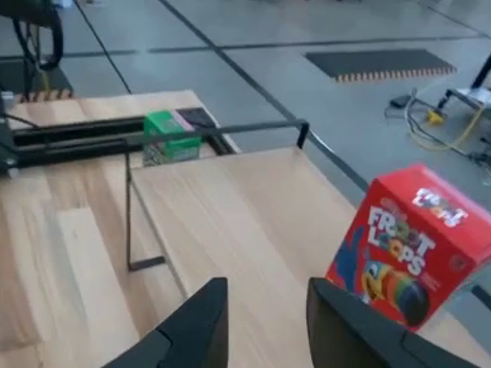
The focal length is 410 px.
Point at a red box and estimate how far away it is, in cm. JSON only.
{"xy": [425, 237], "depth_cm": 22.0}
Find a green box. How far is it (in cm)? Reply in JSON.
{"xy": [165, 122], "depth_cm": 51.2}
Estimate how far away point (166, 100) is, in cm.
78.6
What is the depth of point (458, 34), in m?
4.42
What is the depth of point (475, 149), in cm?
264.8
